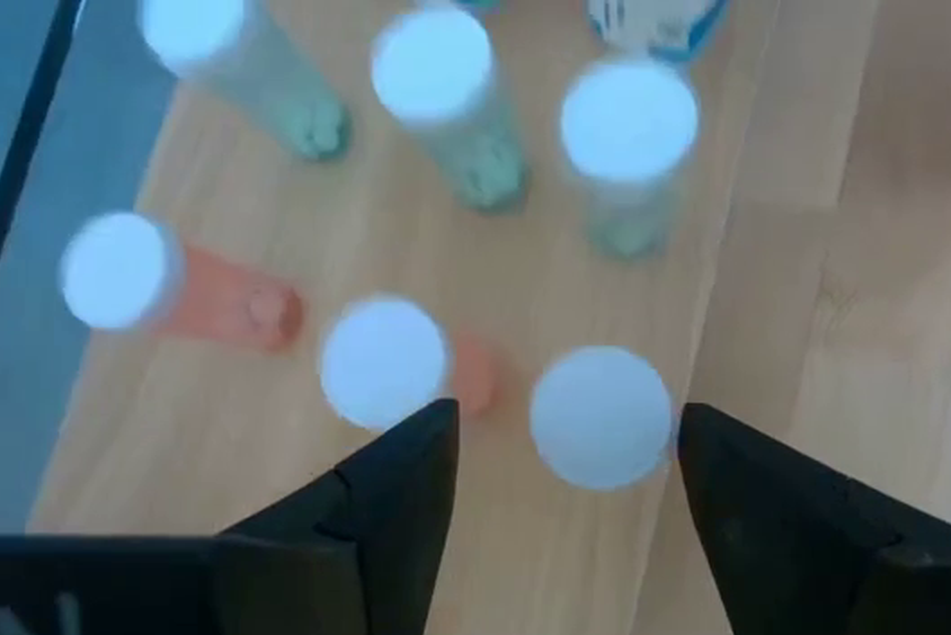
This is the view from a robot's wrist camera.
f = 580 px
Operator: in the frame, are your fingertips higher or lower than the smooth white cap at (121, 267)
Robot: The fingertips are lower in the frame.
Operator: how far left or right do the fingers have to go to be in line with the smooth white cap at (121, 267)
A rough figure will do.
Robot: The lateral offset of the smooth white cap at (121, 267) from the gripper fingertips is 0.10 m to the left.
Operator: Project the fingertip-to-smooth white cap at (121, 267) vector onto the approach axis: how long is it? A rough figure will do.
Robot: Depth-wise, along the approach, the smooth white cap at (121, 267) lies in front of the fingers by 0.03 m.
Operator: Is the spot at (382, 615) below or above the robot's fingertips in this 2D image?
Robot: In the 2D image, the spot at (382, 615) is below the robot's fingertips.
